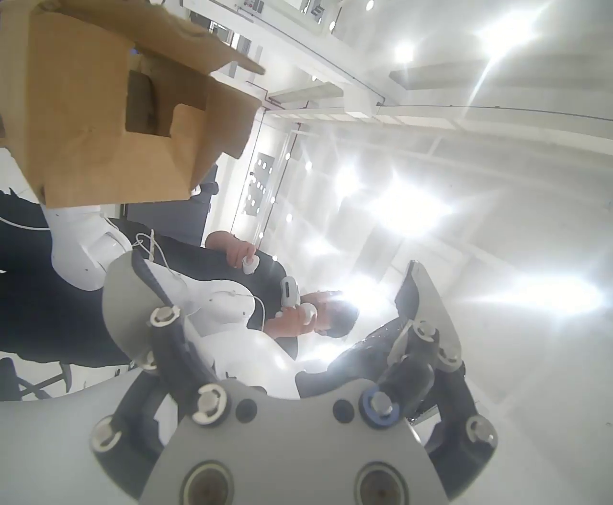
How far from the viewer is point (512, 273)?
3280 millimetres

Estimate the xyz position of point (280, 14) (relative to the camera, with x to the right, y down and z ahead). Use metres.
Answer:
(-0.344, -4.839, 4.359)

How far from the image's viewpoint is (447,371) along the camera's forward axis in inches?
3.01

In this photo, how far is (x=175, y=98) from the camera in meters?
0.121

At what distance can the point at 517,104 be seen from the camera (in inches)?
121.78

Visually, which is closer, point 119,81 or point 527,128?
point 119,81

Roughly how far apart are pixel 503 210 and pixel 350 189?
354.0cm

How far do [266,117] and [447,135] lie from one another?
5086 mm

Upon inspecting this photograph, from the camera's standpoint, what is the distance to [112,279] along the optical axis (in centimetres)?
8.8

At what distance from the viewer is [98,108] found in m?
0.087

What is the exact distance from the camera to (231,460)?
0.048m

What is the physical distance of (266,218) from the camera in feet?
27.213

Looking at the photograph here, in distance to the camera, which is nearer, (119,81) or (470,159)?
(119,81)

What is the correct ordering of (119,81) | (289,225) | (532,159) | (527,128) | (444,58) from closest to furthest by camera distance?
(119,81) → (527,128) → (532,159) → (444,58) → (289,225)

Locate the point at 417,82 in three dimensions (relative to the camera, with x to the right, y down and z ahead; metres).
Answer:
(2.585, -3.677, 4.744)

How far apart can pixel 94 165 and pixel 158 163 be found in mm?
31

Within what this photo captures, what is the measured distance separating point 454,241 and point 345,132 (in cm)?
431.9

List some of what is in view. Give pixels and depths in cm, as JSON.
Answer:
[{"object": "carton", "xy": [96, 143], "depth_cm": 9.5}]
